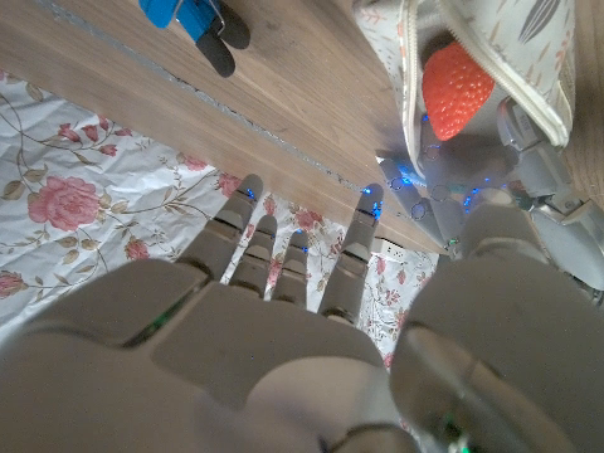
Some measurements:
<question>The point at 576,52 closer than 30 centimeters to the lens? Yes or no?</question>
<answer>Yes</answer>
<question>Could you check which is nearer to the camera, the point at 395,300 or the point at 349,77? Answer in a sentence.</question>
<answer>That would be the point at 349,77.</answer>
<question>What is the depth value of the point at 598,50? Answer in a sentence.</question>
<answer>It's roughly 14.3 centimeters from the lens.</answer>
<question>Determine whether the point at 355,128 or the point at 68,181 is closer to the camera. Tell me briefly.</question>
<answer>The point at 355,128, I think.</answer>
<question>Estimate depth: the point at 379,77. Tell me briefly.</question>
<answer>Looks like 21.0 centimeters.</answer>
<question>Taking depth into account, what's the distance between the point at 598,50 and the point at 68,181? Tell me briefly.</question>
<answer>Estimated: 60.3 centimeters.</answer>
